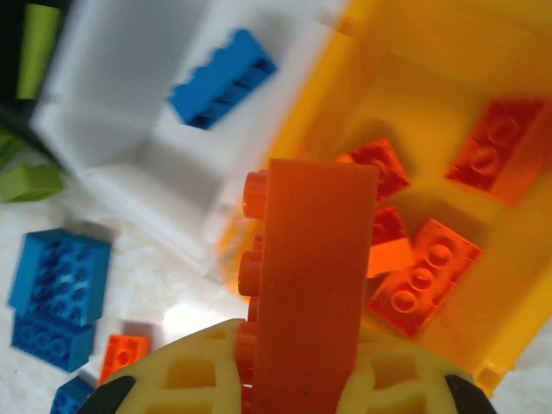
The point at (x=514, y=91) has a depth from the camera of 6 in.
Of the long orange-red brick @ (x=306, y=285) and the orange-yellow bin @ (x=414, y=95), the one in front from the camera's view is the long orange-red brick.
The vector from the point at (x=336, y=342) to the point at (x=74, y=232) has a length of 11 in.
Measured from the camera, the white bin @ (x=129, y=69) is 8 in away.
The distance of the orange-yellow bin @ (x=414, y=95) from the white bin @ (x=129, y=69) is about 7 in.
In the real scene, the long orange-red brick @ (x=306, y=285) and the point at (x=197, y=104) are separated by 7 in, point to point.
